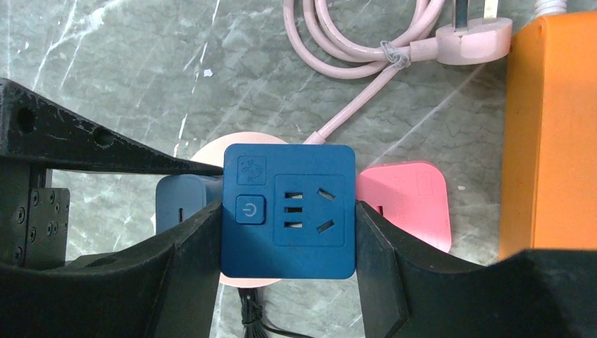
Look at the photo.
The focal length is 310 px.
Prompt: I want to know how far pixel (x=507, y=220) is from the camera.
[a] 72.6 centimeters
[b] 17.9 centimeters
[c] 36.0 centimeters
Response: [b]

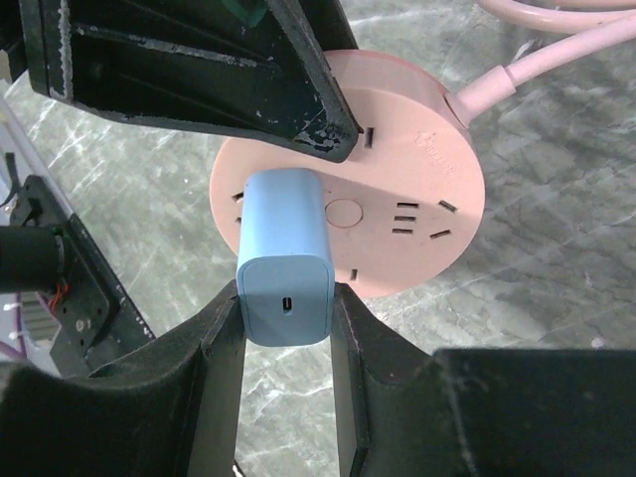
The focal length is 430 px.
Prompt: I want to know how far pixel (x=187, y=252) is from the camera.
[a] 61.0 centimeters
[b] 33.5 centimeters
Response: [b]

